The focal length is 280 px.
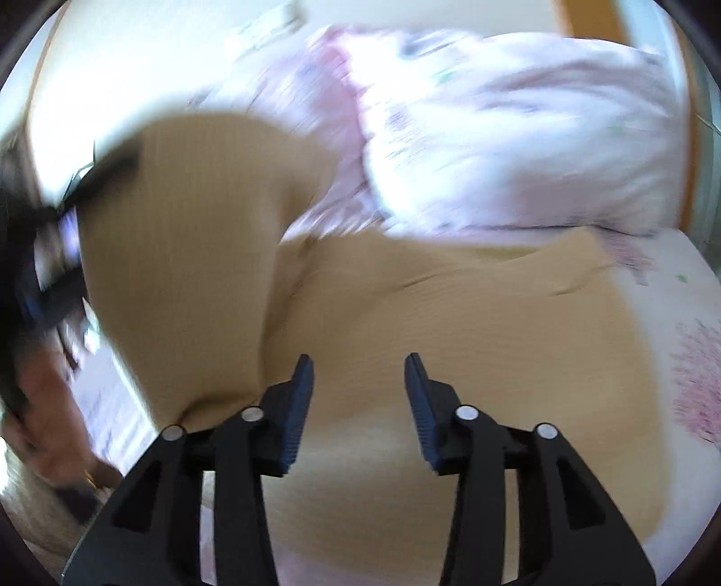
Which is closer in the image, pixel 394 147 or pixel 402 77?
pixel 402 77

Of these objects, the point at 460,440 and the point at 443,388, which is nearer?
the point at 460,440

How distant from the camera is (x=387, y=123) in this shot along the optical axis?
36.8cm

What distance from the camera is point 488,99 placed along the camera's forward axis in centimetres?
25.8

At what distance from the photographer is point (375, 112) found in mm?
368

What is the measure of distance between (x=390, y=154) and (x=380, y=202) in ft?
0.294

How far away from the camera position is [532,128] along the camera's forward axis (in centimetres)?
25.6

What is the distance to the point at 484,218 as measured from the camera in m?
0.381

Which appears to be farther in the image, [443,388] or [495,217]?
[495,217]

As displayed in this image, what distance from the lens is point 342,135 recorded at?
1.403 ft

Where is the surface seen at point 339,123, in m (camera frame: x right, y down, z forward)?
(-0.036, -0.299, 0.417)

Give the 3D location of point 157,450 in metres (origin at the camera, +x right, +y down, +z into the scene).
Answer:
(-0.059, 0.045, 0.054)

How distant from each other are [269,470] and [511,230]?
1.420 ft

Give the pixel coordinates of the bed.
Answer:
(666, 315)

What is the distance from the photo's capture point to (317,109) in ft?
1.320

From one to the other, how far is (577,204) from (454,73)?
25.1 centimetres

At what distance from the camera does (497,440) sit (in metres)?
0.061

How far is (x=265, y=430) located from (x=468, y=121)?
1.298ft
